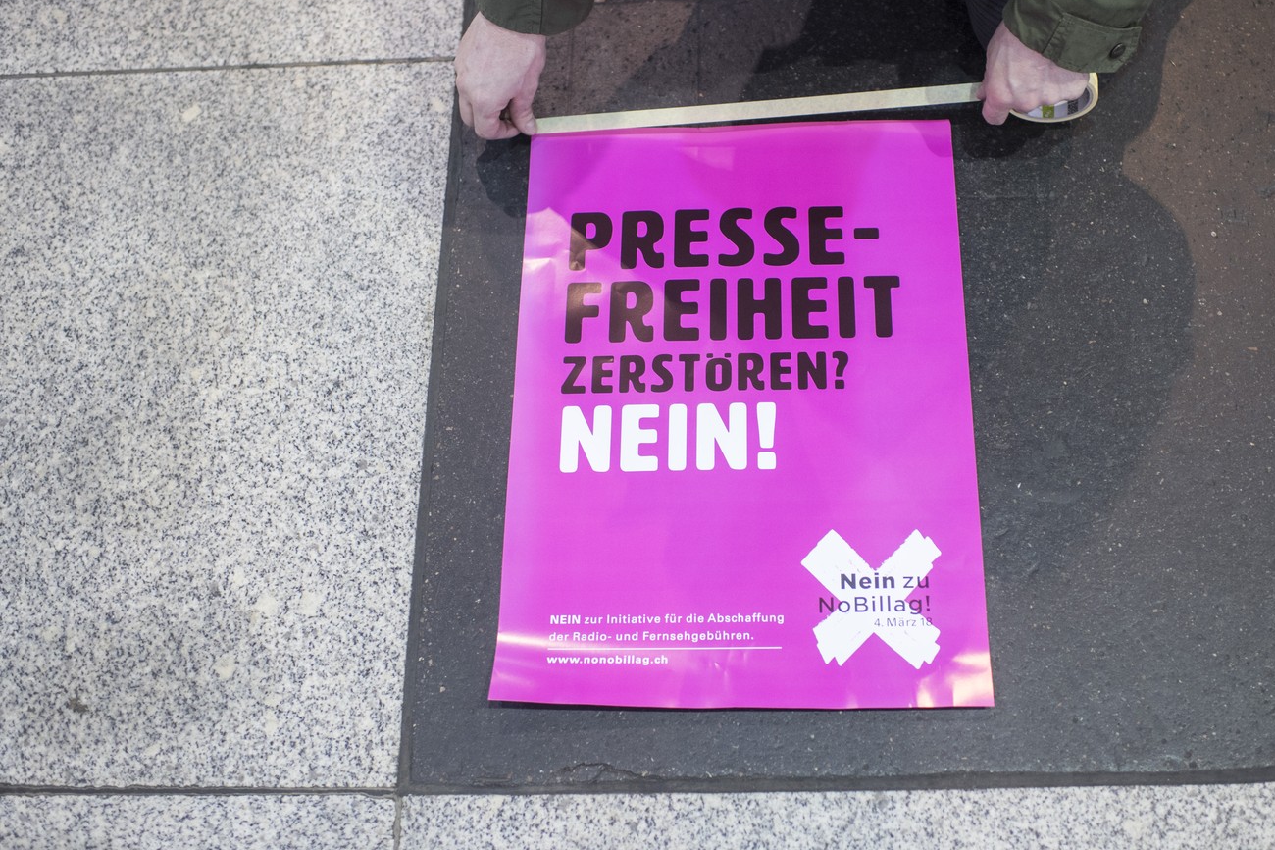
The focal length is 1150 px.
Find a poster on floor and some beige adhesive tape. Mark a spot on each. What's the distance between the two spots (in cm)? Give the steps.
Poster on floor: pixel (743, 424), depth ≈ 104.0 cm
Beige adhesive tape: pixel (804, 109), depth ≈ 113.0 cm
Difference in the image plane ≈ 31.2 cm
Depth difference = 113.0 − 104.0 = 9.0 cm
Distance = √(difference in the image plane² + depth difference²) = √(31.2² + 9.0²) = 32.5 cm
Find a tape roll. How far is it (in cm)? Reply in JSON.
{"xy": [1064, 109], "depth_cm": 111.6}
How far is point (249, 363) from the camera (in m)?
1.089
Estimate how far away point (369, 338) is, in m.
1.091
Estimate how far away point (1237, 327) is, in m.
1.067
